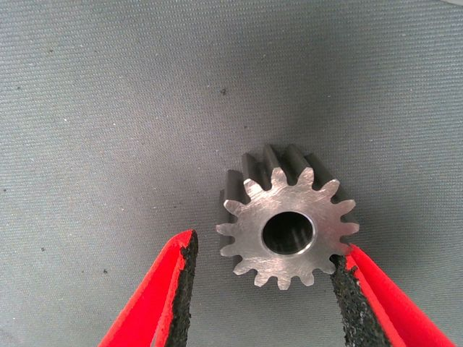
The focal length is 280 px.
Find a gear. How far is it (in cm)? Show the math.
Position in the image: (309, 199)
Opposite edges: (223, 205), (355, 232)
Apparent span = sqrt((355 - 223)**2 + (232 - 205)**2) = 135 px
Physical span ~ 3.9 cm
Distance from the camera = focal length * physical span / apparent span = 280 * 3.9 / 135 = 8.1 cm
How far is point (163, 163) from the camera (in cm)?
9.9
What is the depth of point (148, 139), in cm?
9.6
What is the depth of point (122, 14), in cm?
8.1
